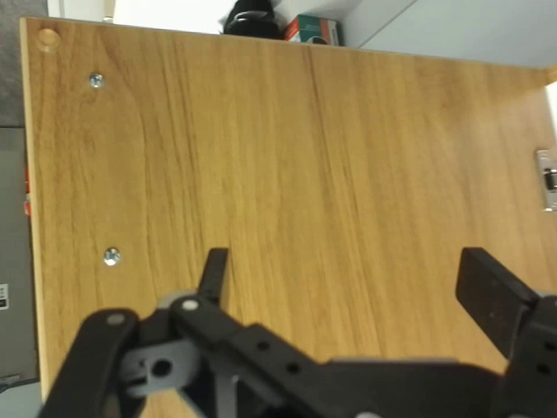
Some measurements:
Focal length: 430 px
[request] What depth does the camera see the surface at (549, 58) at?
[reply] 76.3 centimeters, roughly.
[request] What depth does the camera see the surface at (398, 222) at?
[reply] 33.4 centimeters, roughly.
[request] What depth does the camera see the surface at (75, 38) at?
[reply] 23.7 centimeters, roughly.
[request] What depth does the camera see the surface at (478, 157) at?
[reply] 38.6 centimeters, roughly.
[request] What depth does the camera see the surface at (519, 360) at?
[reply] 8.9 centimeters, roughly.
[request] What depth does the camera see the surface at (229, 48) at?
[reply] 28.3 centimeters, roughly.
